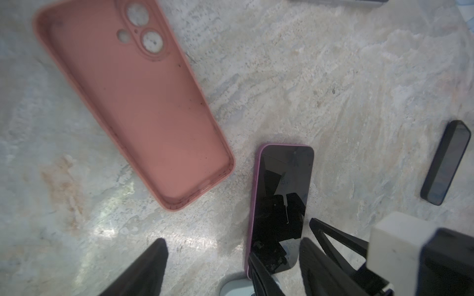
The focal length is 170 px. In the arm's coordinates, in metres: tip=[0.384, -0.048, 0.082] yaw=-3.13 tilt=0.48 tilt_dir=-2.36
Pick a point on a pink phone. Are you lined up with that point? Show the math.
Pink phone: pixel (284, 161)
Spot straight below the gripper: (205, 197)
Offset right in the image ≈ 0.082 m
Offset up in the image ≈ 0.029 m
Image right, in the arm's axes = (cos(yaw), sin(yaw)) = (cos(-3.13), sin(-3.13)) = (-1.000, -0.012)
Image up, in the arm's axes = (-sin(yaw), cos(yaw)) = (0.012, -1.000)
Move = offset right × image right + offset up × image up = 0.082 × (-1.000, -0.012) + 0.029 × (0.012, -1.000) = (-0.082, -0.030) m
Goal = tip + move = (0.384, -0.048) + (-0.082, -0.030) = (0.302, -0.078) m
Length of the move = √((-0.082)² + (-0.030)²) = 0.087 m
Lined up (within 0.02 m)? 0.087 ≥ 0.02, so no
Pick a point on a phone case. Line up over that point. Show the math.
Phone case: pixel (137, 87)
Spot straight below the gripper: (205, 197)
Offset right in the image ≈ -0.051 m
Offset up in the image ≈ 0.091 m
Image right, in the arm's axes = (cos(yaw), sin(yaw)) = (cos(-3.13), sin(-3.13)) = (-1.000, -0.012)
Image up, in the arm's axes = (-sin(yaw), cos(yaw)) = (0.012, -1.000)
Move = offset right × image right + offset up × image up = -0.051 × (-1.000, -0.012) + 0.091 × (0.012, -1.000) = (0.052, -0.090) m
Goal = tip + move = (0.384, -0.048) + (0.052, -0.090) = (0.436, -0.138) m
Length of the move = √(0.052² + (-0.090)²) = 0.104 m
Already lined up (within 0.02 m)? 0.104 ≥ 0.02, so no
